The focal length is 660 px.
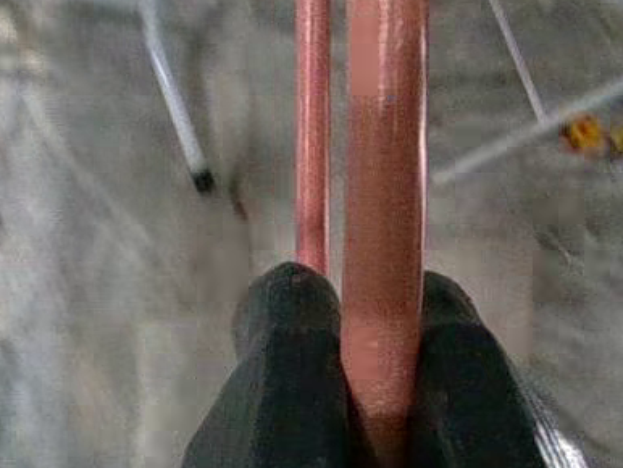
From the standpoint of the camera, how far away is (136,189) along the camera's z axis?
2.784 feet

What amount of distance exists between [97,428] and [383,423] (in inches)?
28.50

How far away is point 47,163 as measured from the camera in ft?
2.695

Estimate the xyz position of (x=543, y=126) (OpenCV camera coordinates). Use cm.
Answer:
(31.8, -14.6, 91.5)

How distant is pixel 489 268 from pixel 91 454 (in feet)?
2.022

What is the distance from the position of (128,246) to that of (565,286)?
0.672 metres

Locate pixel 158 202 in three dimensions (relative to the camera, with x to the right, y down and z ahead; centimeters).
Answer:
(-19.8, -4.0, 85.3)

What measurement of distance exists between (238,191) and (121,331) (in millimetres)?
249

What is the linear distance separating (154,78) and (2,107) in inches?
8.01

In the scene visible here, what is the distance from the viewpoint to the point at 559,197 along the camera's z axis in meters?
1.122

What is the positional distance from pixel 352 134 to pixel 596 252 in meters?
1.134

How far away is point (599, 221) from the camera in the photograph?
113.7 centimetres

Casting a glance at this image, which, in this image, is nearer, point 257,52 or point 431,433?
point 431,433

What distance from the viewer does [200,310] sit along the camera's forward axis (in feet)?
2.674

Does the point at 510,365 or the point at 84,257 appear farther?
the point at 84,257

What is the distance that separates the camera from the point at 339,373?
67 mm

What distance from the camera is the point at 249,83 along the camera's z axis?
977 mm

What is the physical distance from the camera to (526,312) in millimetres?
985

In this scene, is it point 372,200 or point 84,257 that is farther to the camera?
point 84,257

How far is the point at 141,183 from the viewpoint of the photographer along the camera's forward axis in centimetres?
85.4

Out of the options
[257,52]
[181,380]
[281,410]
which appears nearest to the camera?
[281,410]

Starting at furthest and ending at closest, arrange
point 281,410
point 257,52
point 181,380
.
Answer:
point 257,52, point 181,380, point 281,410

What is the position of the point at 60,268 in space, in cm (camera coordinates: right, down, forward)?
(-29.9, 4.2, 77.4)
